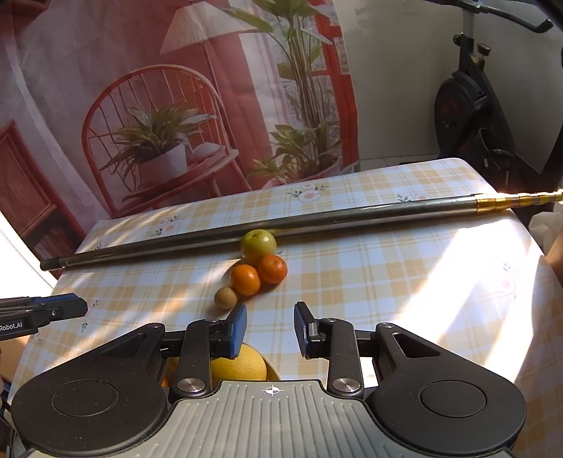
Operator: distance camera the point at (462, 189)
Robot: 35.0cm
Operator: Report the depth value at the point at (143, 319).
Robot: 33.6cm
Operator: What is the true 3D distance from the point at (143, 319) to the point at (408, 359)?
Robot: 35.8cm
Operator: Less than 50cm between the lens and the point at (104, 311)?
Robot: yes
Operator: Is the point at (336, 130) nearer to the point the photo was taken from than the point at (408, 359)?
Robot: no
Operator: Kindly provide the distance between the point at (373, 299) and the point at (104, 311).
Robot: 40.4cm
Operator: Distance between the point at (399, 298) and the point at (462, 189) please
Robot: 25.5cm
